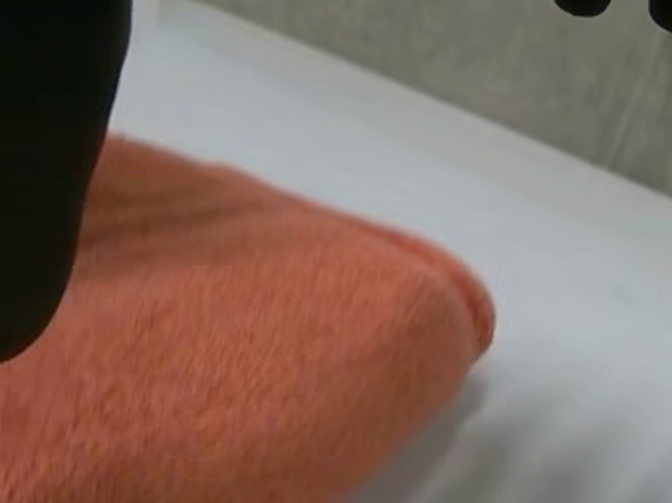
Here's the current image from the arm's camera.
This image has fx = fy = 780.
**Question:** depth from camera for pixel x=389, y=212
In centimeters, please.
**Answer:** 42.3 cm

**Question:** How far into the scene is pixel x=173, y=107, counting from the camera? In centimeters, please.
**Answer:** 51.3 cm

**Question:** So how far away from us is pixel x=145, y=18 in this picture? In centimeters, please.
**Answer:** 75.9 cm

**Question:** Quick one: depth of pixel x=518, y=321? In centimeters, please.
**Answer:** 33.7 cm

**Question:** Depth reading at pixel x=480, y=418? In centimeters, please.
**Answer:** 26.4 cm

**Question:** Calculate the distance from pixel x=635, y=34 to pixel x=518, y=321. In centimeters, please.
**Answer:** 37.8 cm

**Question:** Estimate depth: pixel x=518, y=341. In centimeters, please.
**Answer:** 32.1 cm

